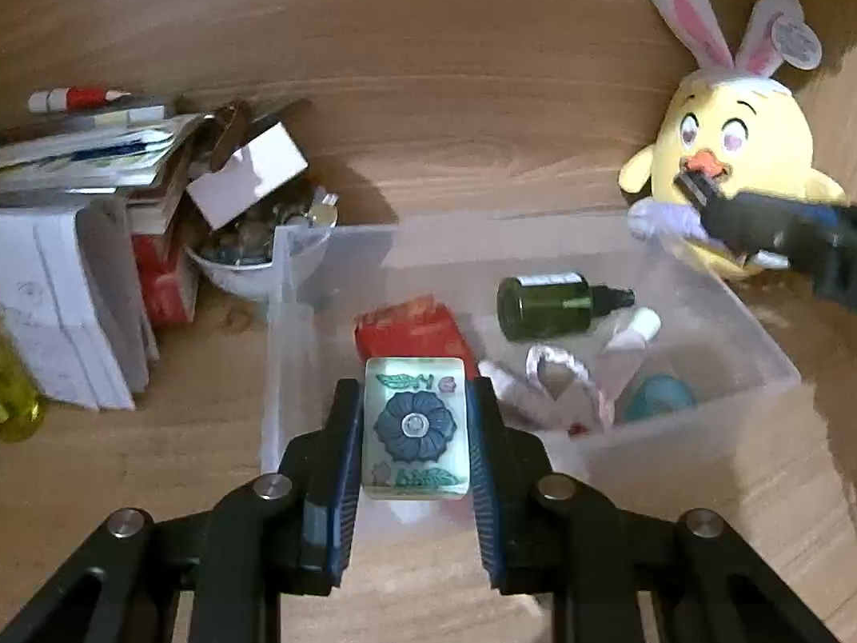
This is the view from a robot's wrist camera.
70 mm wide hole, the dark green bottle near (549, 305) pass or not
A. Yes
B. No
A. Yes
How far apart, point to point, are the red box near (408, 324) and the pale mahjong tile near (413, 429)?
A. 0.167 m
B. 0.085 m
A. 0.167 m
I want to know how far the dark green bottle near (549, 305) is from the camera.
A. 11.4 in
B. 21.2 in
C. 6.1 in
A. 11.4 in
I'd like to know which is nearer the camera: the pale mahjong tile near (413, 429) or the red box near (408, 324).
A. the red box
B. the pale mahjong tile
B. the pale mahjong tile
